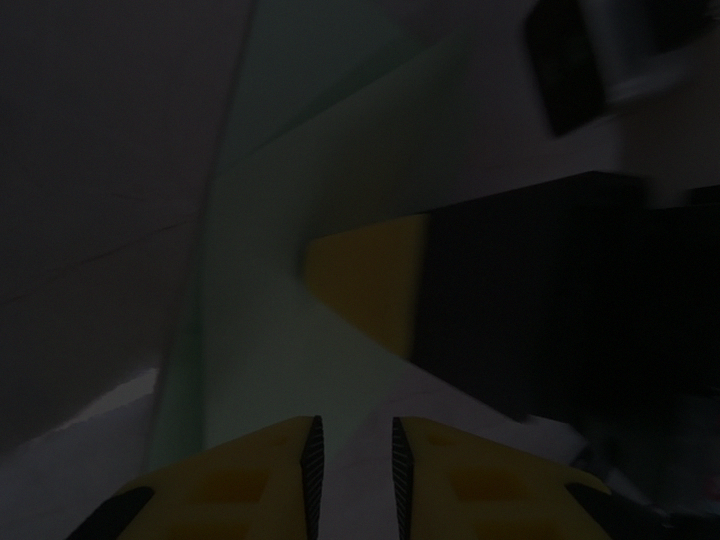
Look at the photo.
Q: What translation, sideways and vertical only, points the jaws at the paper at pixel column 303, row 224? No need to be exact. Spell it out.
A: left: one inch, up: one inch
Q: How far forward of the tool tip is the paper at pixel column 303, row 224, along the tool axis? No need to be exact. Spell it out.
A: two inches
